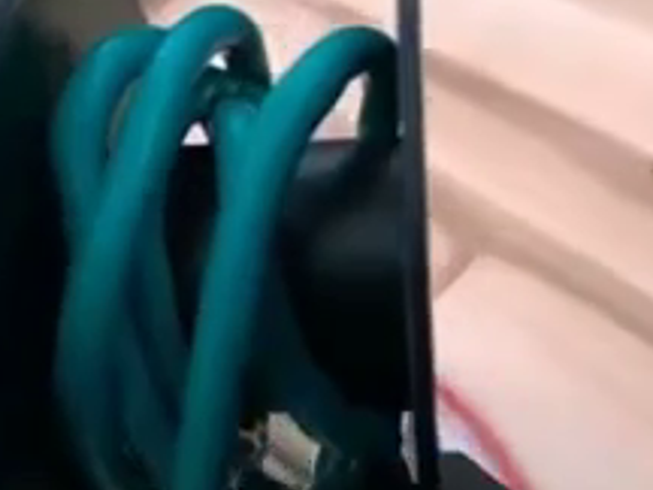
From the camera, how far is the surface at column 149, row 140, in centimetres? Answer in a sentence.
The surface at column 149, row 140 is at a depth of 9.4 cm.

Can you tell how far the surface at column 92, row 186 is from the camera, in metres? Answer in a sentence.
Seen from the camera, the surface at column 92, row 186 lies at a depth of 0.096 m.

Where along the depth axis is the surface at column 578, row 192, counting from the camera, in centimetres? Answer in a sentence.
The distance from the camera to the surface at column 578, row 192 is 36.5 cm.

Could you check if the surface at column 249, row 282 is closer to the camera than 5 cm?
No.

